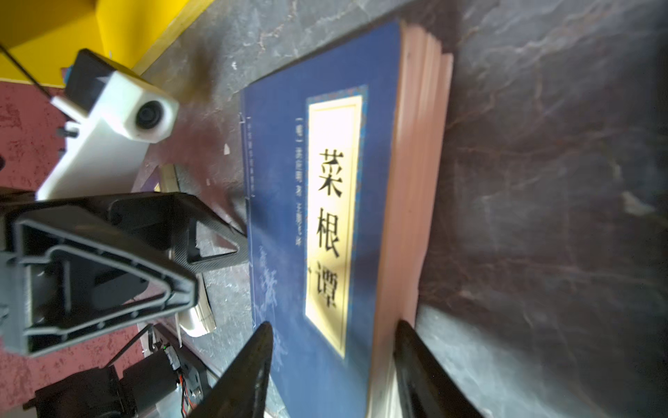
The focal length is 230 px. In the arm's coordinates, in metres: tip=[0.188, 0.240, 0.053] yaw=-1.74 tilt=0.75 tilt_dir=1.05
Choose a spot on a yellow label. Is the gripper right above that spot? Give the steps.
Yellow label: at (335, 116)
Where the gripper would land: (334, 330)
Gap right in the picture ~ -0.003 m
Gap up in the picture ~ 0.080 m
Picture right, in the arm's axes = (cos(yaw), sin(yaw)) = (cos(-1.74), sin(-1.74)) = (-0.168, -0.986)
Picture up, in the arm's axes = (-sin(yaw), cos(yaw)) = (0.986, -0.168)
Move = gap right * picture right + gap up * picture up = -0.003 * (-0.168, -0.986) + 0.080 * (0.986, -0.168) = (0.079, -0.010) m
Goal = tip + move = (0.188, 0.240) + (0.079, -0.010) = (0.267, 0.230) m
Length of the move = sqrt(0.079**2 + (-0.010)**2) = 0.080 m
Lined up (within 0.02 m)? 0.080 >= 0.02, so no
